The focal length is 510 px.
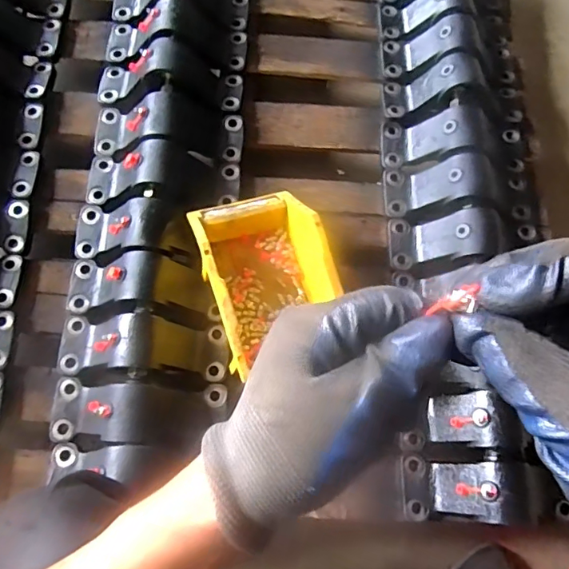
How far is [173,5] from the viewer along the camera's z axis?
800mm

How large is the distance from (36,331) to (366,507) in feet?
1.67

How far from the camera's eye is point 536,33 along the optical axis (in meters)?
1.02

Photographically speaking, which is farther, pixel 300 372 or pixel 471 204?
pixel 471 204

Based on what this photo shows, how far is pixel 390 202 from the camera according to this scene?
76.6 centimetres

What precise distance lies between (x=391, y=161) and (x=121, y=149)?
42.1cm

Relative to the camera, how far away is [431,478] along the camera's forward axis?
2.112ft

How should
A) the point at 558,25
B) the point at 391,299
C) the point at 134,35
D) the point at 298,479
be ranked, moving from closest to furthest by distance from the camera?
1. the point at 298,479
2. the point at 391,299
3. the point at 134,35
4. the point at 558,25

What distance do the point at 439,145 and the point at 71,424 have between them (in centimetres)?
64.7

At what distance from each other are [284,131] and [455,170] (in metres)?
0.28

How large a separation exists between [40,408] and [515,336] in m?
0.64

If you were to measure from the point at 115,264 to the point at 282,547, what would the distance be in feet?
1.55

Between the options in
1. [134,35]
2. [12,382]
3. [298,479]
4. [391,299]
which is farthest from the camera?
[134,35]

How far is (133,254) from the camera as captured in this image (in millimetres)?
667

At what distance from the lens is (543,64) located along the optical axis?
1013mm

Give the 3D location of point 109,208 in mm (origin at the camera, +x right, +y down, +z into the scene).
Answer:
(-256, -111, 741)

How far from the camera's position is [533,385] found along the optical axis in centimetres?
19.5

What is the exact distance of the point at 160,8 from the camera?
0.79 meters

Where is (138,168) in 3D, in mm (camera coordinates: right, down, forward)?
(-202, -161, 702)

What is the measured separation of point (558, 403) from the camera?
190 millimetres

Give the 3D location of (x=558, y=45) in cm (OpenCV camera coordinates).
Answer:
(55.0, -47.9, 101.6)

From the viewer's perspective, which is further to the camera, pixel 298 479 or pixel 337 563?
pixel 337 563

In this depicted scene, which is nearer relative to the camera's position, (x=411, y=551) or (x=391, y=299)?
(x=391, y=299)
